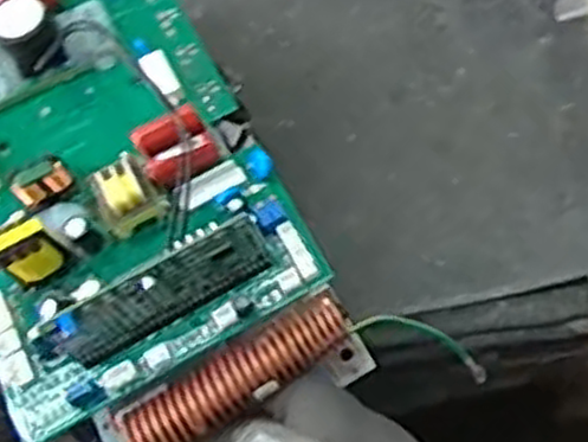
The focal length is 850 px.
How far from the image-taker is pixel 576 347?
422 millimetres

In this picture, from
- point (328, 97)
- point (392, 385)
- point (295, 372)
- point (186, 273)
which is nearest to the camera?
point (186, 273)

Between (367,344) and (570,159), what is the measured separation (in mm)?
147

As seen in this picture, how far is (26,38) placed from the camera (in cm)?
37.8

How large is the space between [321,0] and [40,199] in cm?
22.7

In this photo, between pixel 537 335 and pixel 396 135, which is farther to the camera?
pixel 396 135

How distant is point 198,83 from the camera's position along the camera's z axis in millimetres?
387

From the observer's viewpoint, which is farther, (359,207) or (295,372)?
(359,207)

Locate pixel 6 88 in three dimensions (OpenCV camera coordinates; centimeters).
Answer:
(-12.4, -5.9, 39.8)

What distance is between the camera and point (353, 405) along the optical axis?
375mm

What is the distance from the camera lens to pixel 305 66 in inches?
19.81

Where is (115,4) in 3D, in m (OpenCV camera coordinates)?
(-0.082, -0.102, 0.412)

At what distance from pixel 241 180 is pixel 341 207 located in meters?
0.112

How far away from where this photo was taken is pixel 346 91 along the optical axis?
0.491 m

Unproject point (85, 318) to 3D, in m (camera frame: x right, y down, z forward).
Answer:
(-0.072, 0.034, 0.323)

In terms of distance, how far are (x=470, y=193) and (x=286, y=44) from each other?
0.487 feet

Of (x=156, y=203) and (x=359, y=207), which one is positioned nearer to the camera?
(x=156, y=203)

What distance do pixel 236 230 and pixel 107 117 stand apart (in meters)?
0.099

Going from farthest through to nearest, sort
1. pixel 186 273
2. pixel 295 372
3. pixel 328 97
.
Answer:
pixel 328 97 > pixel 295 372 > pixel 186 273

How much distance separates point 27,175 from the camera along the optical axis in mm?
365

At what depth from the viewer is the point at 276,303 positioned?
0.345m

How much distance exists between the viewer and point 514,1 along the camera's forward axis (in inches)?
19.38

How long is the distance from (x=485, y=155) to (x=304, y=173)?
10.1 cm
